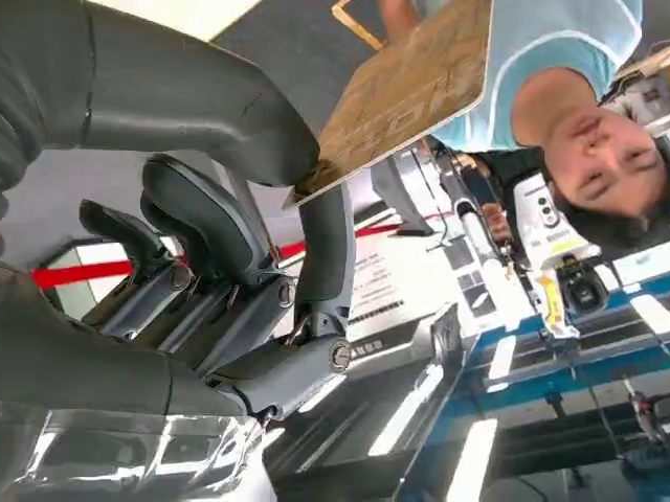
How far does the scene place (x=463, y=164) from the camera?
1754mm

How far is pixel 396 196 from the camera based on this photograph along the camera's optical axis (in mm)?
2843

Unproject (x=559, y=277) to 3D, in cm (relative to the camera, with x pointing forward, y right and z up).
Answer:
(153.5, 74.3, -8.9)

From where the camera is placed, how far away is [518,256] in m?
1.635

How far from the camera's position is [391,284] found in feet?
16.766

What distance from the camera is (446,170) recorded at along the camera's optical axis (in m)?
1.786

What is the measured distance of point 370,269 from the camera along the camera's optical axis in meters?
5.223

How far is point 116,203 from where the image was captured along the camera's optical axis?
2.430m

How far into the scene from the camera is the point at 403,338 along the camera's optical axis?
494.1cm

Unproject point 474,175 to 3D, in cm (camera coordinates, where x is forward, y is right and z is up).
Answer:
(174.2, 52.6, 28.7)

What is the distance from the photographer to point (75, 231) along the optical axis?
2534mm

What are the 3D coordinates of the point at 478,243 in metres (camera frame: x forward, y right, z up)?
(1.755, 0.546, 0.030)
